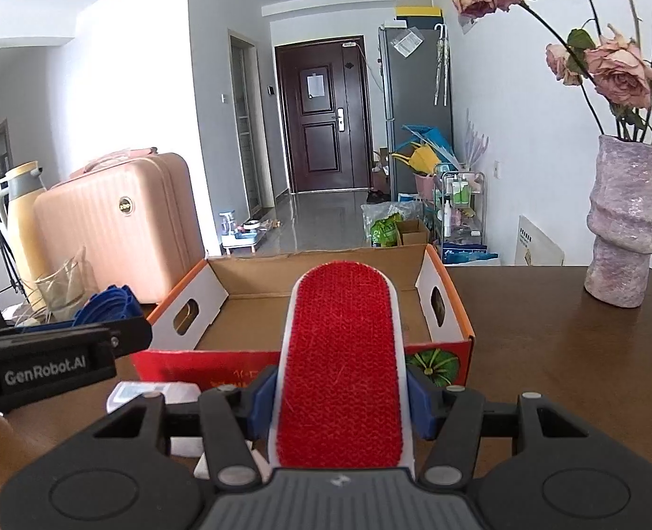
I want to know how far the lint brush at 341,365 is from pixel 381,5. Use meters. Answer in JSON.
=> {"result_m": 4.77}
The lint brush at 341,365 or the desk at 553,327: which one is farther away from the camera? Answer in JSON.
=> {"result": "desk"}
At what distance from the camera does pixel 222,361 appear in meters? Answer in JSON.
=> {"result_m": 0.29}
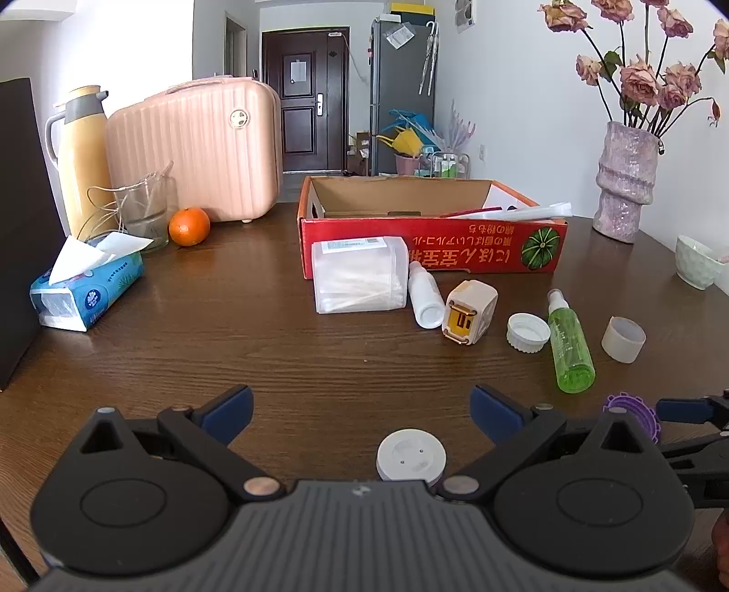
I want to know how far the white round disc at 411,457 is from the white cap at 528,332. Use meters. Answer in JSON.
=> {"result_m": 0.16}
At what distance from the camera does pixel 426,247 appear in meters? Answer in JSON.
=> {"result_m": 0.36}
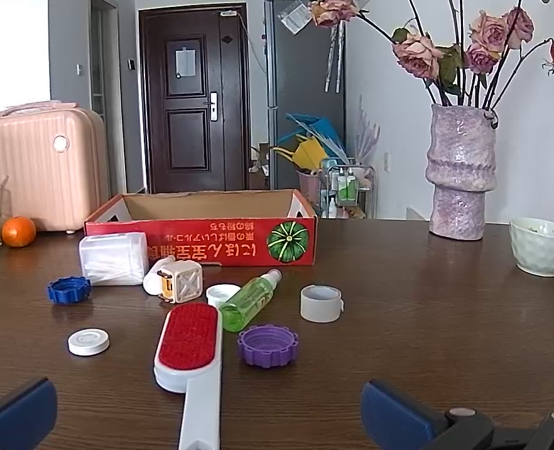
I want to know how far the green bottle at 250,301 is from the red lint brush at 191,371. Use meters. Answer in JSON.
=> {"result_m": 0.15}
At what distance from the camera does the blue cap at 68,290 appear in meters? Answer in JSON.
=> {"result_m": 0.51}
